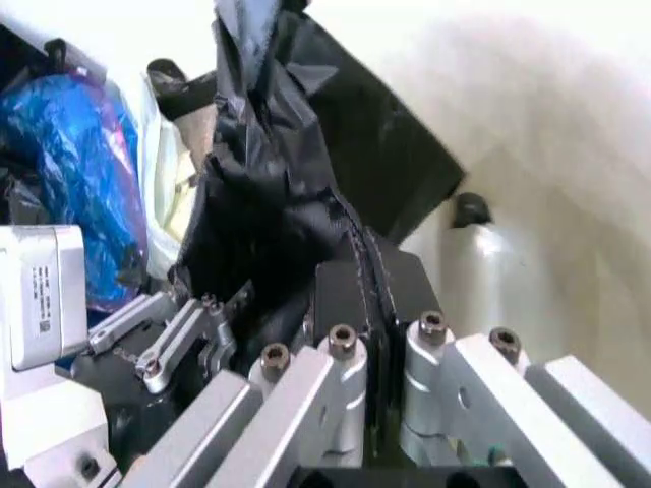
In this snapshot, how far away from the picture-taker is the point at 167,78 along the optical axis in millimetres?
614

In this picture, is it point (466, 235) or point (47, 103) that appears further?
point (47, 103)

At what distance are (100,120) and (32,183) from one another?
0.385 feet

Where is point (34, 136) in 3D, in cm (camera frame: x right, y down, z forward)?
(-43.9, -12.6, 50.3)

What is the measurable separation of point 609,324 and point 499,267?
0.097 m

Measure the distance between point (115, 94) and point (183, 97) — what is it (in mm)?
125

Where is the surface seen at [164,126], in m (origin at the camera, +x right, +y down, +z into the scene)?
(-0.274, -0.158, 0.577)

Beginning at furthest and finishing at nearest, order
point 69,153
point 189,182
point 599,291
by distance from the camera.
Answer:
point 189,182, point 69,153, point 599,291

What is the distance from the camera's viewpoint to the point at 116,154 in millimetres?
515

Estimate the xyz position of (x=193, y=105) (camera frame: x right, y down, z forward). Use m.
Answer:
(-0.252, -0.211, 0.657)

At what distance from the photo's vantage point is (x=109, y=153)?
508mm

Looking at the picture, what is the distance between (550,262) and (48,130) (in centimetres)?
67.6

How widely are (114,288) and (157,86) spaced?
287 mm

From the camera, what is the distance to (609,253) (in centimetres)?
29.9

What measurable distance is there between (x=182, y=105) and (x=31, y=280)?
1.908ft

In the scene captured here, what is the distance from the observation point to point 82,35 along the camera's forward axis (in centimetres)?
54.5

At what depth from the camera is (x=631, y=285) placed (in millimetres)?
292

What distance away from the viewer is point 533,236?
1.088 ft

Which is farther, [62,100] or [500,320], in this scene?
[62,100]

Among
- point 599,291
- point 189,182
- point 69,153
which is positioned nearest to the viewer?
point 599,291

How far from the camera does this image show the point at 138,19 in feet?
1.668

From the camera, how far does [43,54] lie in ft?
1.896

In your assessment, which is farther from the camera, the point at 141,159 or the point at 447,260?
the point at 141,159
